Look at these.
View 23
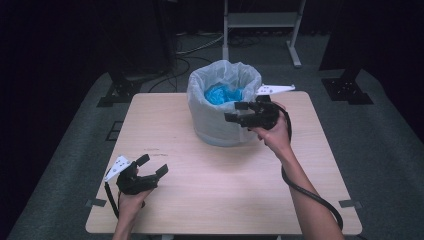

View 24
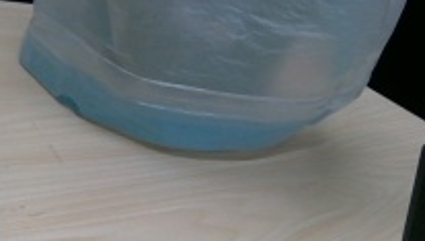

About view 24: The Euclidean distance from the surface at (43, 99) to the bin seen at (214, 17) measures 14 cm.
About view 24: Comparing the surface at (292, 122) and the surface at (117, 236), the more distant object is the surface at (292, 122).
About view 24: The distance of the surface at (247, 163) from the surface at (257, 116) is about 4 cm.
